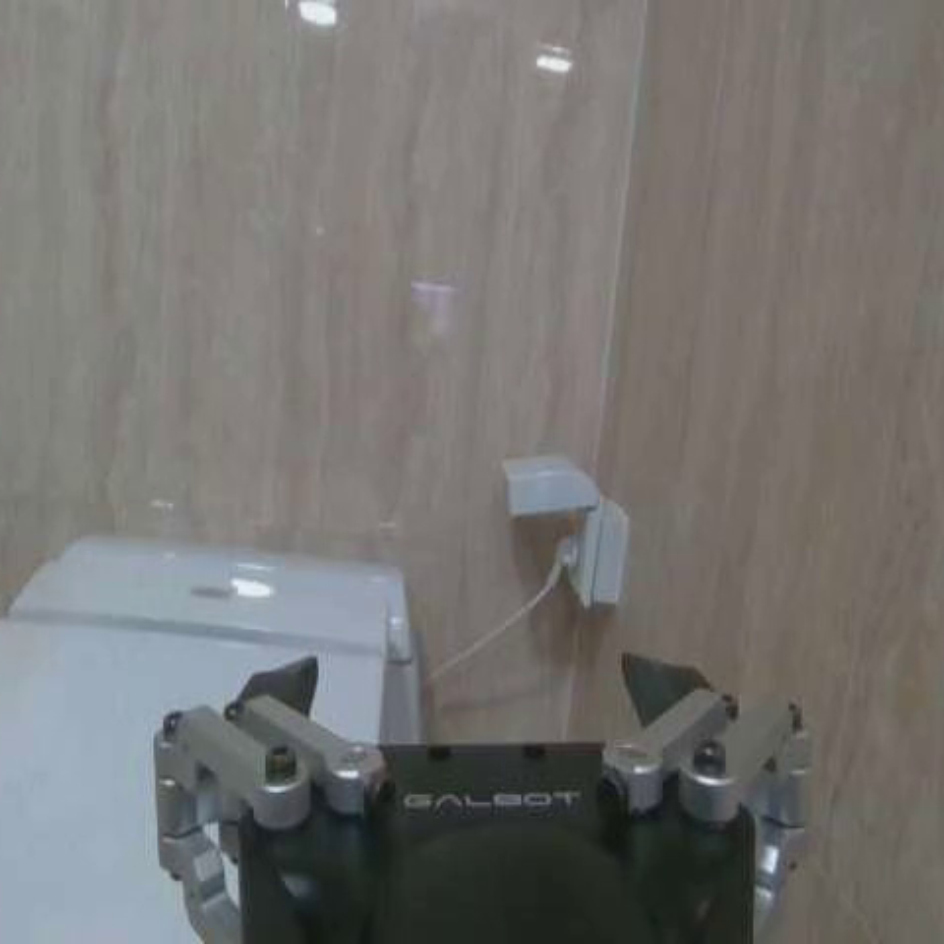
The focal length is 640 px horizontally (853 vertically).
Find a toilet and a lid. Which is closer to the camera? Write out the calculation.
Toilet: pixel (2, 825), depth ~ 47.2 cm
Lid: pixel (217, 590), depth ~ 68.3 cm
Depths: 47.2 < 68.3
Closer to the camera: toilet
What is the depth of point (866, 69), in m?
0.463
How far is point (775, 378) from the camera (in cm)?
53.3
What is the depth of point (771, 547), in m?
0.519
